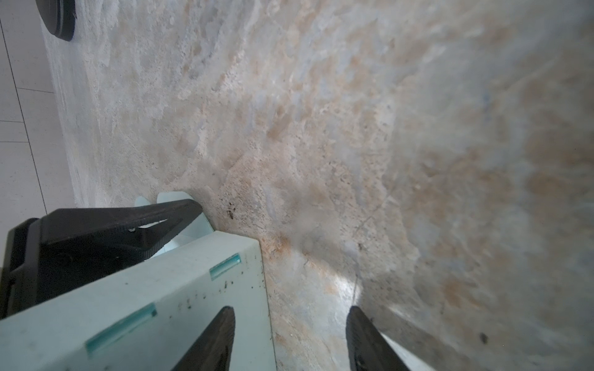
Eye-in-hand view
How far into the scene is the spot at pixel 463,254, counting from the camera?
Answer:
Somewhere near 7.2 centimetres.
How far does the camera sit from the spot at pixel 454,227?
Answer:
Maybe 7.2 centimetres.
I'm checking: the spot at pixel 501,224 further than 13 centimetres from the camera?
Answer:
no
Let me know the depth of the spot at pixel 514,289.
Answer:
About 6.6 centimetres.
